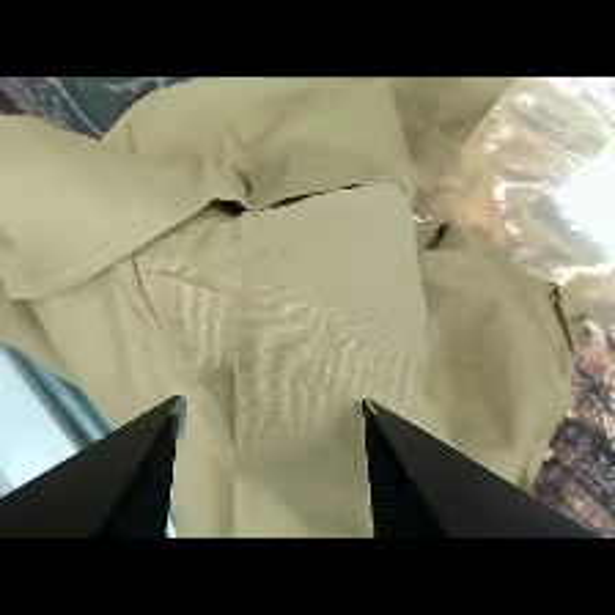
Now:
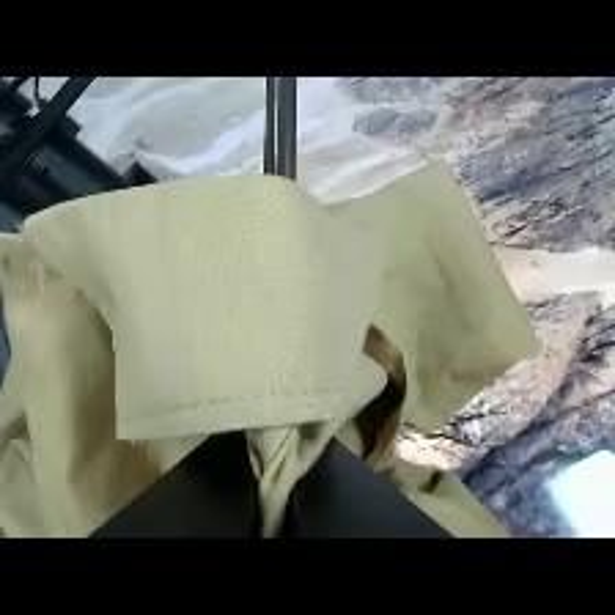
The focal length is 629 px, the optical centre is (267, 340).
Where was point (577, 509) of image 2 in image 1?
[590, 225]
